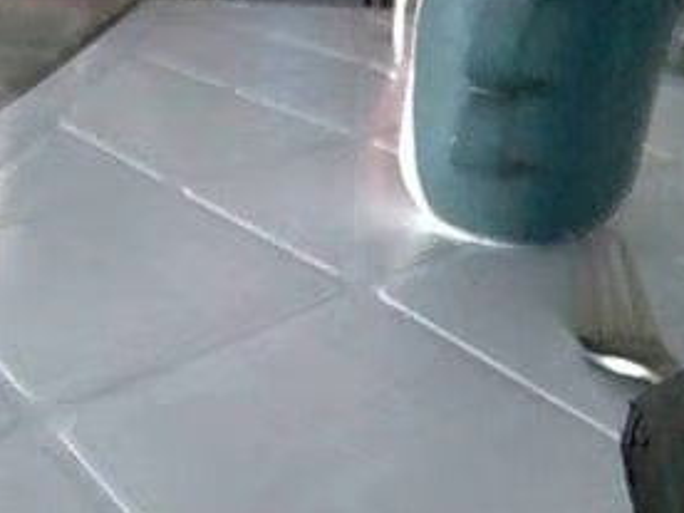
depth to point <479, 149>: 32.5 cm
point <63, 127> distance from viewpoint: 42.9 cm
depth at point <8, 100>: 49.2 cm
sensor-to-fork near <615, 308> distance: 28.8 cm
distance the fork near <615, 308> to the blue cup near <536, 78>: 7.1 cm
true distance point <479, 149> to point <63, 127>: 19.4 cm
